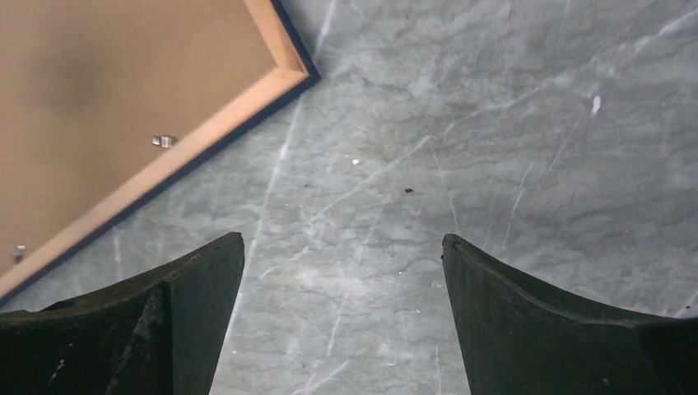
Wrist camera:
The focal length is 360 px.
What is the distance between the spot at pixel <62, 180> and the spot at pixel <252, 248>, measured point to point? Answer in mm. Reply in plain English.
They're about 182mm apart.
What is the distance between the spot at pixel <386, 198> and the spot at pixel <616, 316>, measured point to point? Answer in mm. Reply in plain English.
They're about 156mm apart.
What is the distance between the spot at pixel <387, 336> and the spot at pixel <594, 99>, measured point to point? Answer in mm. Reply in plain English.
They're about 176mm apart.
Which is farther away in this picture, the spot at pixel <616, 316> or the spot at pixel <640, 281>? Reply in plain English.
Farther: the spot at pixel <640, 281>
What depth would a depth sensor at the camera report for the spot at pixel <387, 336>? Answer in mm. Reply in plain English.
226mm from the camera.
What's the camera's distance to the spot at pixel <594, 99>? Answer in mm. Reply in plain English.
It's about 176mm away.
